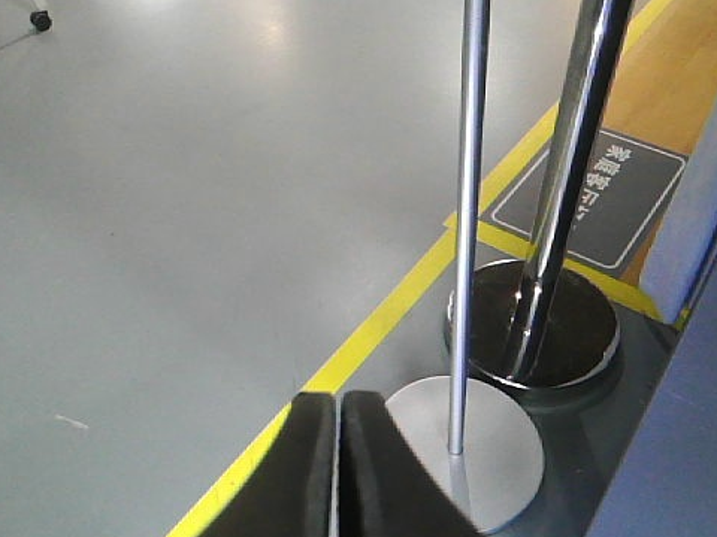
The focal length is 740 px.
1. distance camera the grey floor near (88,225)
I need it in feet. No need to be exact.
5 feet
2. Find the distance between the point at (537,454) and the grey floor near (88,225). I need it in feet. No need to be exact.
3 feet
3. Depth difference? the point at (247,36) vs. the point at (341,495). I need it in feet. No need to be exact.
6 feet
